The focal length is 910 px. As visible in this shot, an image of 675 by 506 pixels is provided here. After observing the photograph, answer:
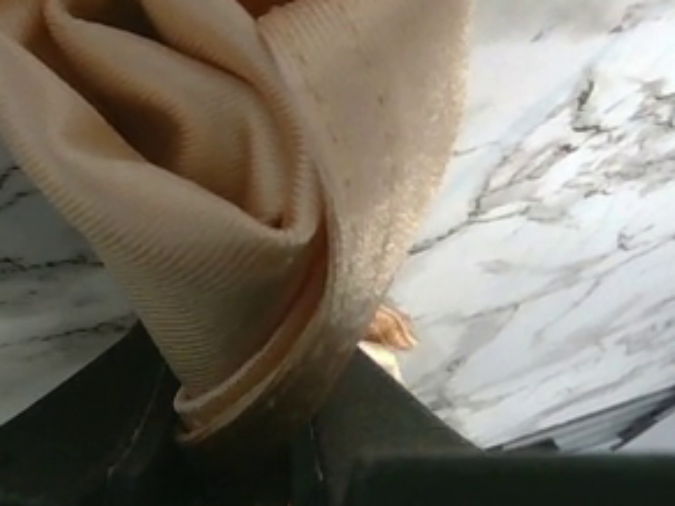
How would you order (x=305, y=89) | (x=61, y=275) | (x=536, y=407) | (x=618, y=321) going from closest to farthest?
(x=305, y=89)
(x=61, y=275)
(x=618, y=321)
(x=536, y=407)

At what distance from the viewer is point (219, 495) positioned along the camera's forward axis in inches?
4.16

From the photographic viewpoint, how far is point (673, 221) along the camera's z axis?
30.0cm

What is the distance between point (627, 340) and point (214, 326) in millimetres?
392

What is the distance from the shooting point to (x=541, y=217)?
0.231 m

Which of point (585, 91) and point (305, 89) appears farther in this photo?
point (585, 91)

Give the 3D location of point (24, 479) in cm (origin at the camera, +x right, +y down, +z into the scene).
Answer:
(-2.3, 1.7, 6.8)

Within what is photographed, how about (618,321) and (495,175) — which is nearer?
(495,175)

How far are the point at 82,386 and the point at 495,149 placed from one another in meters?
0.112

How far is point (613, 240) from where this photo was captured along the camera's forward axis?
0.284 metres

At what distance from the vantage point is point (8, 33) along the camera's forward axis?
0.084 meters

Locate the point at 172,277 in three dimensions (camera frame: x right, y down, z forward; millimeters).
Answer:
(-15, 2, 85)

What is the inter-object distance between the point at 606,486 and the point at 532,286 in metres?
0.254

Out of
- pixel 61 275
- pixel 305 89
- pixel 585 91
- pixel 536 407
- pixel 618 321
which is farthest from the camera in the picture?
pixel 536 407

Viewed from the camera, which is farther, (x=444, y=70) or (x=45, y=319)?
(x=45, y=319)

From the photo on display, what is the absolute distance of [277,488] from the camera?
0.106 meters

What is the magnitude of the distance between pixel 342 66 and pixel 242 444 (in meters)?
0.041

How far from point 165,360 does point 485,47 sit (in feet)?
0.254

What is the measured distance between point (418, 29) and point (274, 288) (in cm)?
2.9

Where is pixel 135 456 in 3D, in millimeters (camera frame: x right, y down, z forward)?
(-17, 17, 76)

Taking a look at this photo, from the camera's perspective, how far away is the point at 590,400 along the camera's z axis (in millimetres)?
568

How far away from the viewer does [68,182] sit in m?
0.083

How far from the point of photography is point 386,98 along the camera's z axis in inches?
3.43
